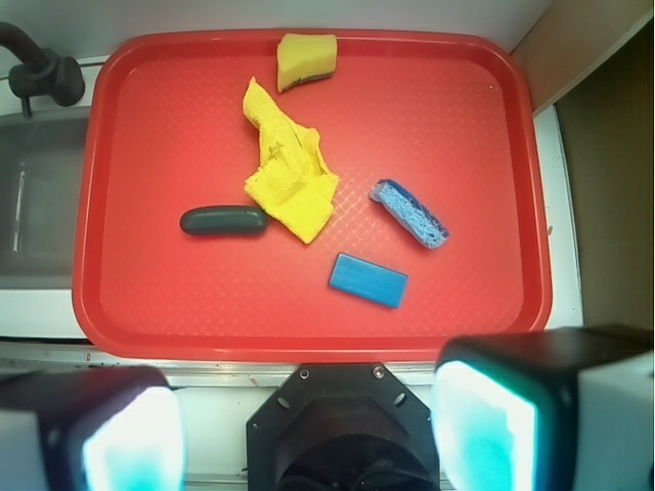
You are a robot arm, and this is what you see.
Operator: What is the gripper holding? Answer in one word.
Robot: Nothing
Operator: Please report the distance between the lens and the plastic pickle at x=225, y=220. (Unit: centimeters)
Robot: ~27.7 centimetres.
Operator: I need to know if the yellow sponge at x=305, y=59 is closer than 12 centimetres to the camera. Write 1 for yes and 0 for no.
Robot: 0
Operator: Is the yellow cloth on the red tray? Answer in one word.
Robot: Yes
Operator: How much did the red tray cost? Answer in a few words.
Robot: Can't tell from the photo
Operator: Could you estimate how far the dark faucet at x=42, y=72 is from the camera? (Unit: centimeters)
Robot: ~25.9 centimetres.
